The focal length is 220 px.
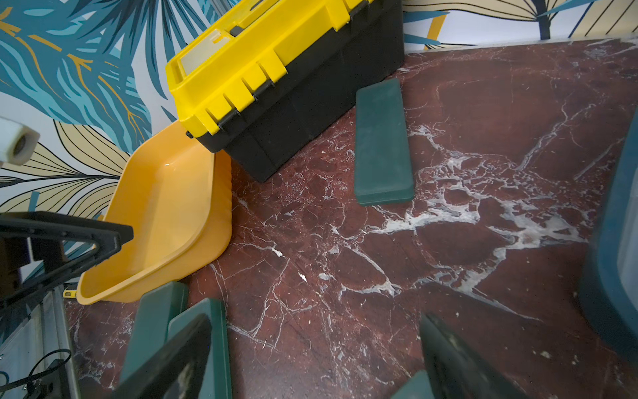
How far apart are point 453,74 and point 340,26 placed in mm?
191

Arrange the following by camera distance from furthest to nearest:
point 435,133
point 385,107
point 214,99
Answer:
1. point 385,107
2. point 435,133
3. point 214,99

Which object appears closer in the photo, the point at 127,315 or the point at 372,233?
the point at 372,233

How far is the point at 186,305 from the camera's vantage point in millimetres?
324

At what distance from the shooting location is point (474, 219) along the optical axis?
9.15 inches

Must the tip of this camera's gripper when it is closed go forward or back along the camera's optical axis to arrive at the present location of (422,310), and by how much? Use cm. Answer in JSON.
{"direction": "forward", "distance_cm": 11.6}

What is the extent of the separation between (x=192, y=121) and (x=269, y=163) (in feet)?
0.43

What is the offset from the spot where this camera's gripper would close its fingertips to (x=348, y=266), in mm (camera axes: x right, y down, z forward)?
(40, 25, 167)

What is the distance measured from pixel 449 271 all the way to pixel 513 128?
181 millimetres

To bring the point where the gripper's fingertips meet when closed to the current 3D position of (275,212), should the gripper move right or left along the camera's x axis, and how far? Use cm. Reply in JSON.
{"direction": "left", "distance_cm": 5.9}

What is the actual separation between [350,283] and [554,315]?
0.17 metres

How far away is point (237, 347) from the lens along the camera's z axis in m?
0.27

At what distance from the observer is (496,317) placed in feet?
0.62

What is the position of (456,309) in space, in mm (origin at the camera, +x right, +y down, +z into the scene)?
(129, 95, 202)

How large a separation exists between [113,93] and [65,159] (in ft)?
0.54

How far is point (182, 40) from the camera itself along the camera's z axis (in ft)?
1.86

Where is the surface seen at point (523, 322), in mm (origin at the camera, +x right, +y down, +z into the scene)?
(170, 95, 181)

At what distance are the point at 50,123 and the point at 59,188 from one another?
0.12 meters

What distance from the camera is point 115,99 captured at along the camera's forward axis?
501 mm

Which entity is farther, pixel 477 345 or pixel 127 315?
pixel 127 315

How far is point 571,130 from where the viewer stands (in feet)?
0.78

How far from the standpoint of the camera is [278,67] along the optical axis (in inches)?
10.80

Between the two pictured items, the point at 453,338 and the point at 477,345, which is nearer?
the point at 453,338

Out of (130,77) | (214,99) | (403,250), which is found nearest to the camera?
(403,250)

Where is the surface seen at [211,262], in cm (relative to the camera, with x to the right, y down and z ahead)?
(-16.0, 9.6, 35.2)

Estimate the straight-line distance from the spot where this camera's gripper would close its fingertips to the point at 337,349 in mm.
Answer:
160

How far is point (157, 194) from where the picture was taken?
513mm
